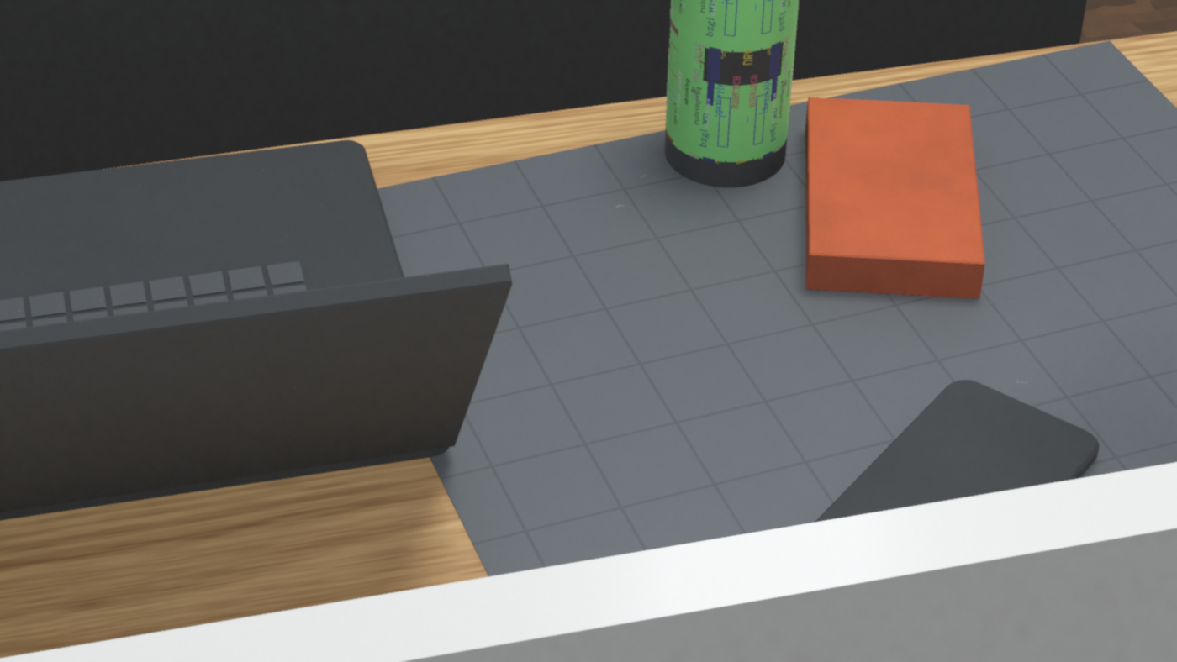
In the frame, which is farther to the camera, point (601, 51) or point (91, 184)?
point (601, 51)

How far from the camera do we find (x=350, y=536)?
1.100 metres

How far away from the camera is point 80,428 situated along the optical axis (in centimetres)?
99.9

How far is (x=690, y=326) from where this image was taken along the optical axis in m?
1.218

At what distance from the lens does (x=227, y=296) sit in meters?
1.210

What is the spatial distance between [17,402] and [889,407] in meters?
0.419

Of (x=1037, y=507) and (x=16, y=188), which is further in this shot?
(x=16, y=188)

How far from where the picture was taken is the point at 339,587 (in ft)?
3.529

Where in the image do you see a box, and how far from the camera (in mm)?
[892,199], 1264 mm

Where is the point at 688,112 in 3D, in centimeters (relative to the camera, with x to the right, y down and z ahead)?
(5.1, -11.2, 128.9)

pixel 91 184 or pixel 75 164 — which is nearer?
pixel 91 184

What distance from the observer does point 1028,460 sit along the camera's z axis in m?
1.134

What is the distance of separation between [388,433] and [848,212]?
0.288 meters

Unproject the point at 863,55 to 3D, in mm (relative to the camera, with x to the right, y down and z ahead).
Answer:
(193, -194, 1769)

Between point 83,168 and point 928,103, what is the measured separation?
0.611 m

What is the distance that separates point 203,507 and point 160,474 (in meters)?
0.034

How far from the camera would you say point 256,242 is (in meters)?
1.244

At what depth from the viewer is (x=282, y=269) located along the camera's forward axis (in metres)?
1.225
